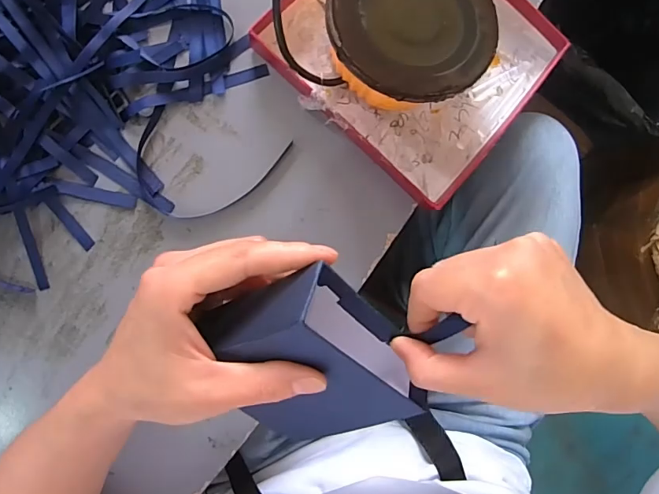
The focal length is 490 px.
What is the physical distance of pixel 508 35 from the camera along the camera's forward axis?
1.215 ft

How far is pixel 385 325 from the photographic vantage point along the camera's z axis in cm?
24.5

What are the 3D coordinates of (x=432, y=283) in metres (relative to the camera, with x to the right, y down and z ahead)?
(0.045, 0.017, 0.213)

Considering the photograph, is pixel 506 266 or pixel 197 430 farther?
pixel 197 430

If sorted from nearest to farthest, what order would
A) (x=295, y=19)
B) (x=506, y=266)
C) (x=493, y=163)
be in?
(x=506, y=266) < (x=295, y=19) < (x=493, y=163)

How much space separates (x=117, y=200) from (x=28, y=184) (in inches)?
2.95

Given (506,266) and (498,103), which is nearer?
(506,266)

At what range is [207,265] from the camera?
20.1 centimetres

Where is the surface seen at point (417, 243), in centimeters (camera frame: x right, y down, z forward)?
(10.5, -0.4, 58.2)

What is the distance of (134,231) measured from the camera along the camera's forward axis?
13.45 inches

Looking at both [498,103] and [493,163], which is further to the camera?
[493,163]

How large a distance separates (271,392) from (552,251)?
0.141 m

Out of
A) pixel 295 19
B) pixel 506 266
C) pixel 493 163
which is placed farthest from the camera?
pixel 493 163

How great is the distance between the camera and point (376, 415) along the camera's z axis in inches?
9.25

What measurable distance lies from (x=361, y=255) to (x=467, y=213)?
177mm

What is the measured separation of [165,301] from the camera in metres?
0.199

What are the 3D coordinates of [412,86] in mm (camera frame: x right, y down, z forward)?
(52, -97, 286)

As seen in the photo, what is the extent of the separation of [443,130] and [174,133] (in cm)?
20.6

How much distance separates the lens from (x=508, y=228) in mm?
452

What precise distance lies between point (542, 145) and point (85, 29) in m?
0.431

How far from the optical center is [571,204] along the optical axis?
0.452m

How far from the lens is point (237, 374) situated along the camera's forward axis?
0.204 metres

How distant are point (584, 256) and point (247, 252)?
2.856 ft
